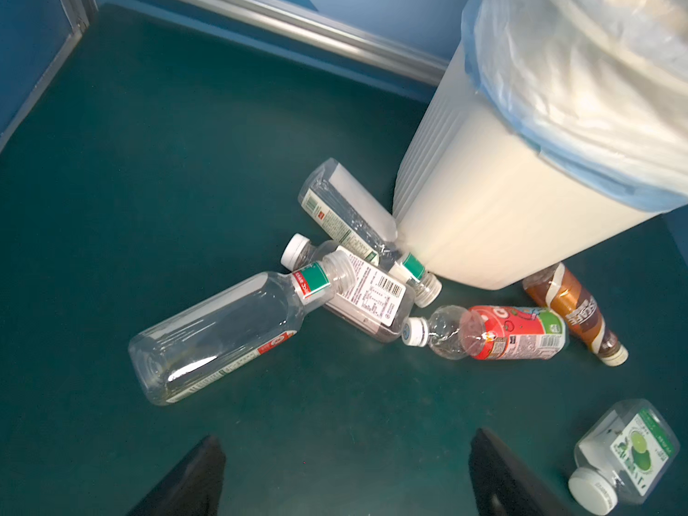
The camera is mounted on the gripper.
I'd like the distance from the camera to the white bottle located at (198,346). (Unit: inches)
9.8
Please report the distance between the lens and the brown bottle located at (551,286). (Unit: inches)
16.2
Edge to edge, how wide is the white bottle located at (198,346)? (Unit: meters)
0.060
